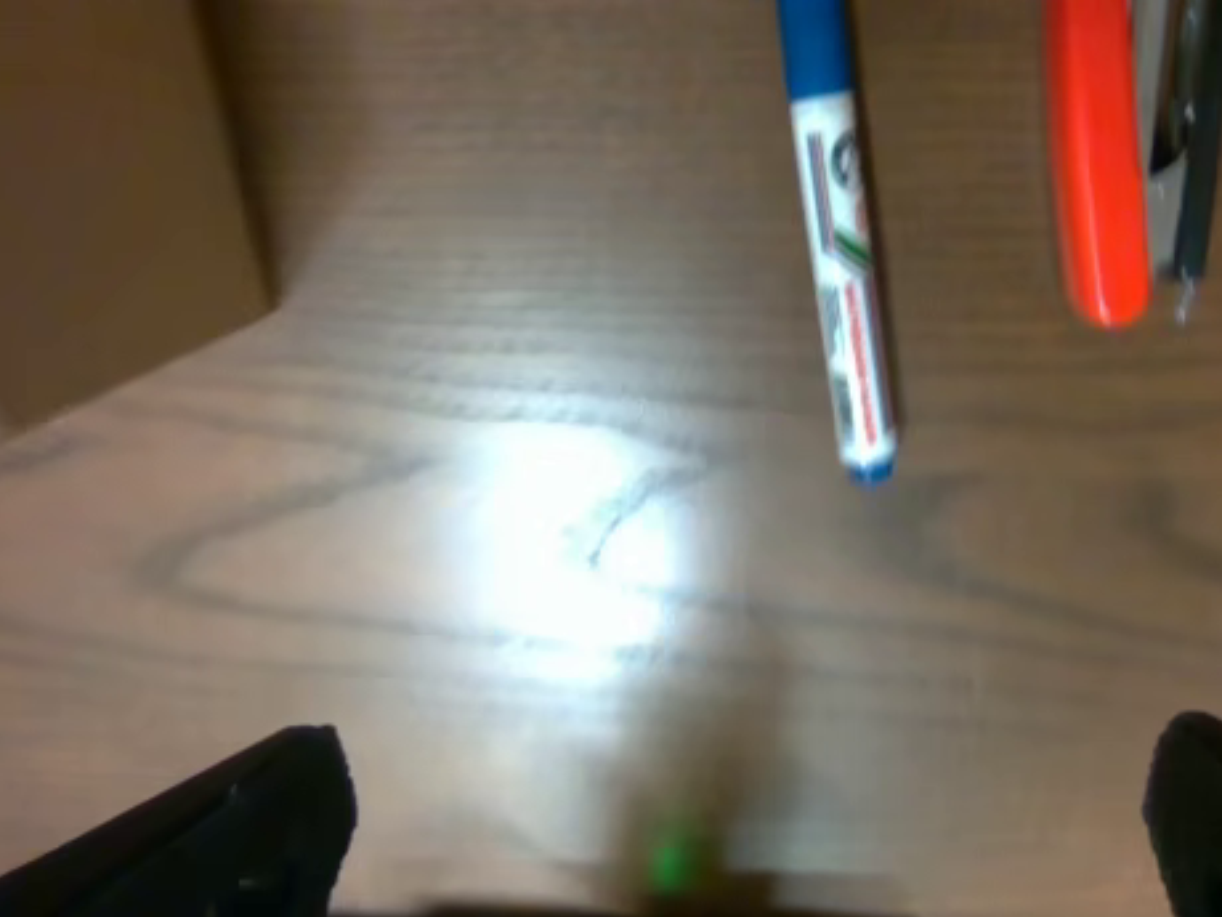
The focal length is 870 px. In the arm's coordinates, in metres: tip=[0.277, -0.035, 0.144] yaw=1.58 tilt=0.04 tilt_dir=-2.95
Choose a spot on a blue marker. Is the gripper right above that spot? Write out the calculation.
Blue marker: pixel (864, 434)
Going straight down, the gripper lands at: (748, 381)
Gap right in the image ~ 0.031 m
Gap up in the image ~ -0.009 m
Image right, in the arm's axes = (cos(yaw), sin(yaw)) = (cos(1.58), sin(1.58)) = (-0.009, 1.000)
Image up, in the arm's axes = (-sin(yaw), cos(yaw)) = (-1.000, -0.009)
Move = gap right * image right + gap up * image up = 0.031 * (-0.009, 1.000) + (-0.009) * (-1.000, -0.009) = (0.009, 0.031) m
Goal = tip + move = (0.277, -0.035) + (0.009, 0.031) = (0.286, -0.004) m
Distance to move = sqrt(0.009**2 + 0.031**2) = 0.032 m
Lined up (within 0.02 m)? 0.032 >= 0.02, so no
